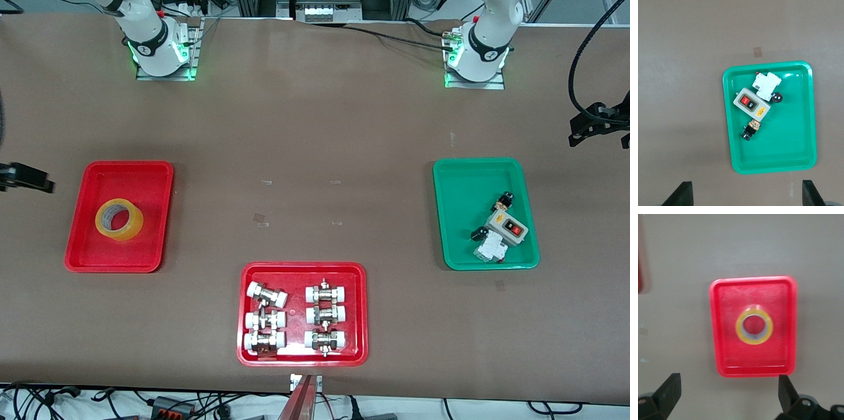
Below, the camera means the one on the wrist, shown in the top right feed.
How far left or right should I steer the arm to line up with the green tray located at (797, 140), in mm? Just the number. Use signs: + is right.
128
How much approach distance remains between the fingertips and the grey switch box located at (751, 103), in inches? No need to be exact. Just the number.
15
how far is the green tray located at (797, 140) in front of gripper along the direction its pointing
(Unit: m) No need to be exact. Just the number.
0.43
